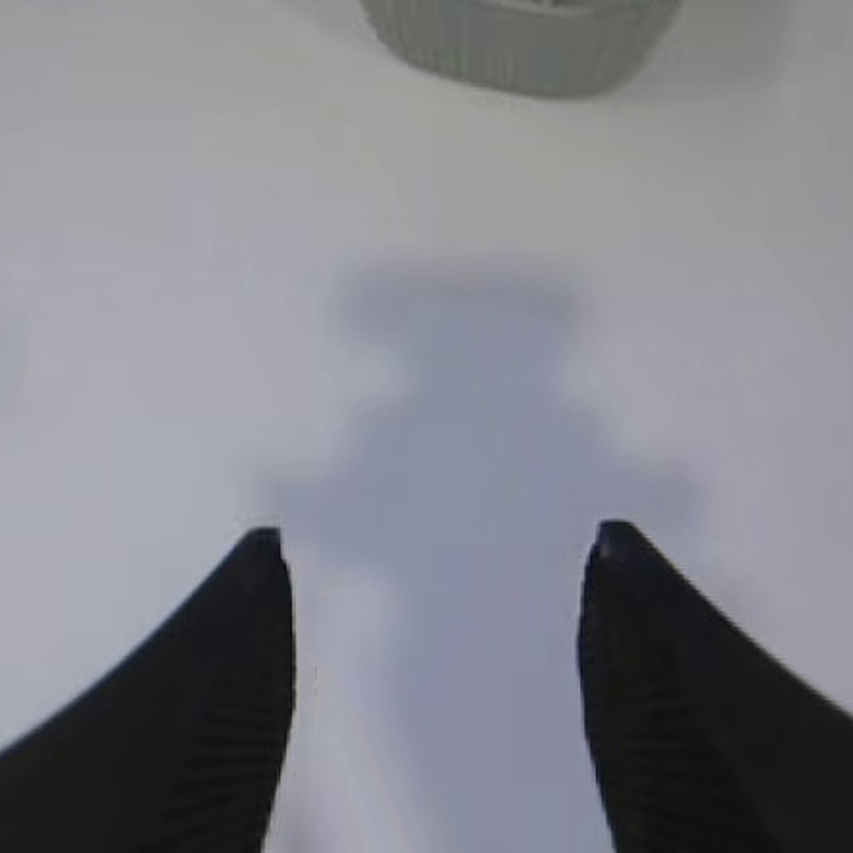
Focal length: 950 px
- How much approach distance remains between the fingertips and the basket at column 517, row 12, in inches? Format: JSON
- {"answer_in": 11.5}
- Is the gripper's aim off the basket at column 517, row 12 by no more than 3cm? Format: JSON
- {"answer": false}
